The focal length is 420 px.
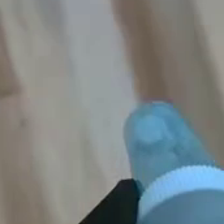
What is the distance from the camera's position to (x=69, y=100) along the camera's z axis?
0.359 metres

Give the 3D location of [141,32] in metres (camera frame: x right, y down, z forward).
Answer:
(0.026, -0.069, 0.369)

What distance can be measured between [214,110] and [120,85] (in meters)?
0.082

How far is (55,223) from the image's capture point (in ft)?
1.117

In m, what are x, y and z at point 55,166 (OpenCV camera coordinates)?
(-0.046, 0.045, 0.349)

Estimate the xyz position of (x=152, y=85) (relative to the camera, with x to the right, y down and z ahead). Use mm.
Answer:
(36, -22, 360)

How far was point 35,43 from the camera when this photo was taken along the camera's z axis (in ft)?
1.209

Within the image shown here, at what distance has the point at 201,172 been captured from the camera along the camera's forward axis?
0.085 metres

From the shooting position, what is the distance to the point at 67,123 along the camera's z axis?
1.166 ft

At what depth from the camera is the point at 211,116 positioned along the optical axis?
13.96 inches

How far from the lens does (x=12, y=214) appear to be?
1.123ft

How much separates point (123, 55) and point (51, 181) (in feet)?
0.400

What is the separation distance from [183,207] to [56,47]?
11.80 inches

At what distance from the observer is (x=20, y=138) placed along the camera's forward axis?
0.353 meters

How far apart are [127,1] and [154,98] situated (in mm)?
89

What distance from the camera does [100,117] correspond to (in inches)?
14.01
